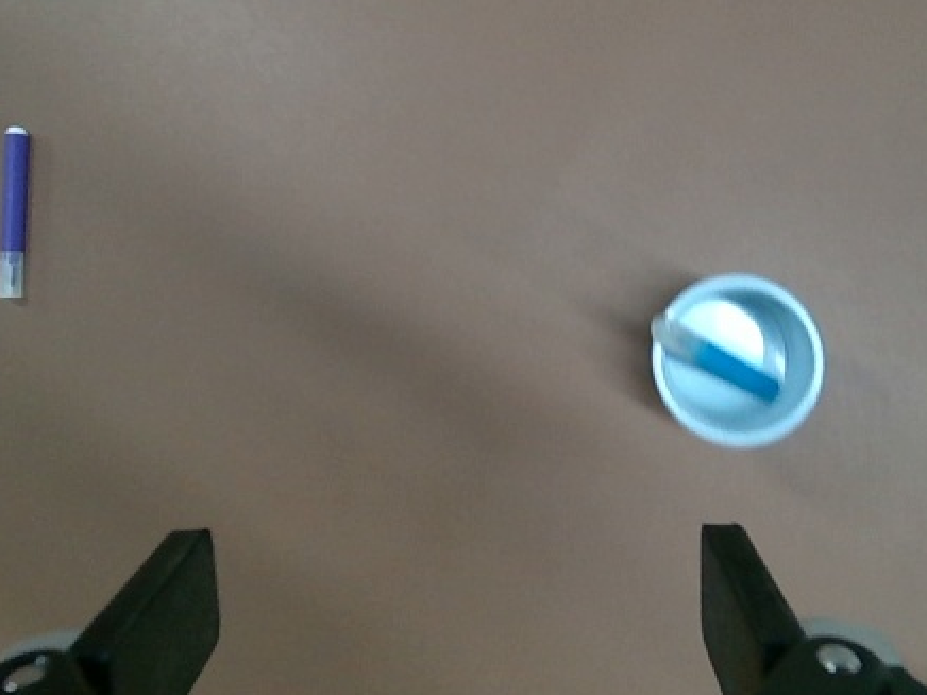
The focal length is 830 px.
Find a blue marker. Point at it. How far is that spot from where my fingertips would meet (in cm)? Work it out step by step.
Where the fingertips would meet: pixel (459, 539), depth ≈ 16.4 cm
Blue marker: pixel (13, 141), depth ≈ 62.2 cm
Ahead = object depth − fingertip depth = 62.2 − 16.4 = 45.8 cm
Right of the fingertips ≈ -37.0 cm
Down from the fingertips ≈ -13.5 cm
Total distance = √(ahead² + right² + down²) = √(45.8² + (-37.0)² + (-13.5)²) = 60.4 cm
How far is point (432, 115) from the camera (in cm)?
58.1
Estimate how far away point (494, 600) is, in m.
0.540
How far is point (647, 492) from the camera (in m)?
0.531
